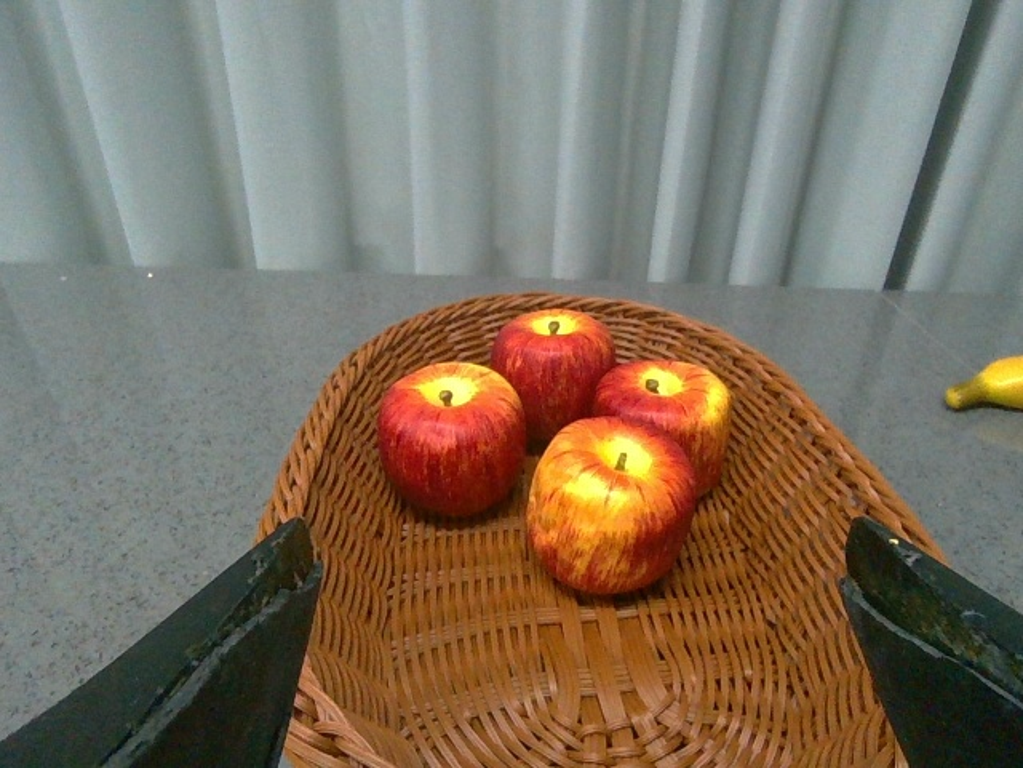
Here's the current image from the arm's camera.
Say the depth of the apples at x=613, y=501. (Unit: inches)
Estimated at 9.5 inches.
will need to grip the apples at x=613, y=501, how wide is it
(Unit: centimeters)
About 6.5 centimeters, judging by the image.
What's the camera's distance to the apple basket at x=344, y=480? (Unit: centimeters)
It's 28.2 centimeters away.
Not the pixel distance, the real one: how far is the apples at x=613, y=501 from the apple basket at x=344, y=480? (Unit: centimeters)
I get 11.9 centimeters.
